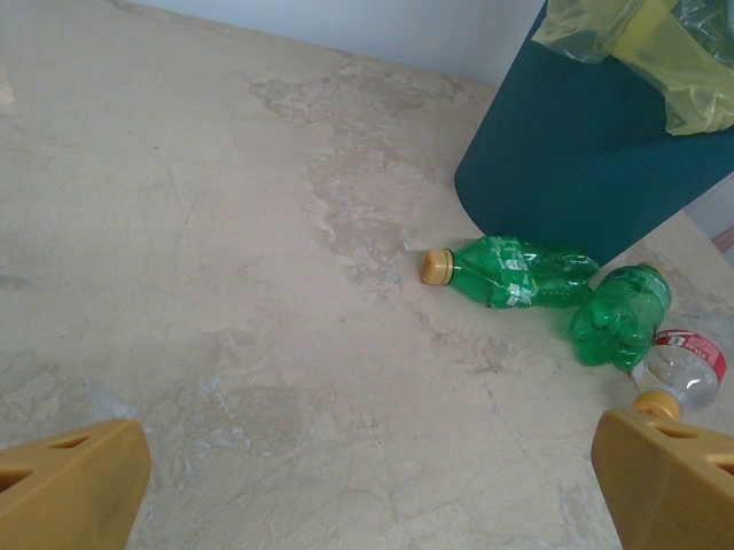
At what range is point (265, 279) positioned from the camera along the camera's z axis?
1.081 feet

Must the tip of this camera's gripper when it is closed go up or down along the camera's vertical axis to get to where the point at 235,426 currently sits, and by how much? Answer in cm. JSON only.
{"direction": "down", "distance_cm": 5.5}

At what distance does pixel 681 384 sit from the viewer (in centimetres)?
35.1

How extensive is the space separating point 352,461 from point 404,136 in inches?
15.22

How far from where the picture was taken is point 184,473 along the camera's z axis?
23.2 cm

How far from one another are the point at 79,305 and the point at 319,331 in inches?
5.94

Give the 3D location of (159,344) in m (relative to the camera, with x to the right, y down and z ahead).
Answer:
(-0.123, 0.044, 0.271)

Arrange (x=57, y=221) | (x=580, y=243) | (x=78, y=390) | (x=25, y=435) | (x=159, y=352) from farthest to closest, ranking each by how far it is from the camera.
(x=580, y=243) > (x=57, y=221) > (x=159, y=352) > (x=78, y=390) > (x=25, y=435)

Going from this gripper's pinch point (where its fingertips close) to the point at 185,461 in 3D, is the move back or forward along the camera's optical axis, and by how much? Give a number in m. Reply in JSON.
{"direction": "forward", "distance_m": 0.142}

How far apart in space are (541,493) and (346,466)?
139 mm

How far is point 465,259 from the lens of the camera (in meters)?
0.384

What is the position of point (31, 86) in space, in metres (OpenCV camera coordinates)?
(-0.276, -0.155, 0.369)

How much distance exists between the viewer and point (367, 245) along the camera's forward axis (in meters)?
0.391

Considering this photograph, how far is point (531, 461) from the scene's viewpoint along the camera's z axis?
12.28 inches

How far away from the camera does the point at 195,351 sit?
276 millimetres

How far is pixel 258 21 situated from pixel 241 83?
16.0 centimetres

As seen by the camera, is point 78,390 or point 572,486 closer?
point 78,390

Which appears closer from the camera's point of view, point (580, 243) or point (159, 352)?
point (159, 352)

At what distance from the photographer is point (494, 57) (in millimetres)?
713

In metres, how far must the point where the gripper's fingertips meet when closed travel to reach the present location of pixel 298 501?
0.180

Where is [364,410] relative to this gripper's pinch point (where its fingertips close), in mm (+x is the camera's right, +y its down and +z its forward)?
(0, 56, 198)

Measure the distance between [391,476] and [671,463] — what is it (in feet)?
0.744

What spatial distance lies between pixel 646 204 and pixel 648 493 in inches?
14.90

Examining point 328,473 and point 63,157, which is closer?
point 328,473

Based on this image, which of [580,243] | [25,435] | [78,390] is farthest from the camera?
[580,243]

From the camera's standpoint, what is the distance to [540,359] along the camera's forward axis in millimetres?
378

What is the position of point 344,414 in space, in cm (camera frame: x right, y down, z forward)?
(-1.1, 9.1, 28.5)
